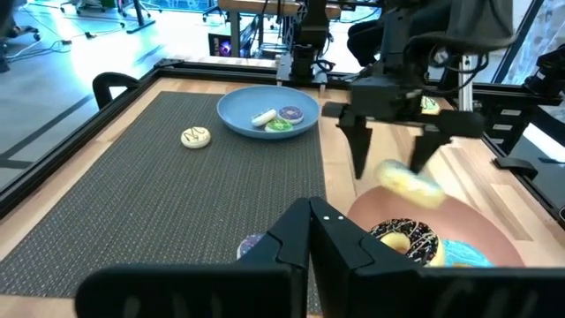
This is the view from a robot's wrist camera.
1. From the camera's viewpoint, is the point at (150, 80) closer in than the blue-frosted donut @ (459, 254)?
Nope
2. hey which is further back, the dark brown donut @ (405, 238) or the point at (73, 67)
The point at (73, 67) is the more distant one.
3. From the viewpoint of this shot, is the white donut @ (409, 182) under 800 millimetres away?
Yep
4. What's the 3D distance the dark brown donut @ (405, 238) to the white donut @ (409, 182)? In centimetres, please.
Around 6.9 centimetres, point to point.
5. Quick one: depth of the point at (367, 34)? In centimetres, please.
Its depth is about 244.2 centimetres.
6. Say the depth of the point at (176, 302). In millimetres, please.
I'd estimate 36 millimetres.
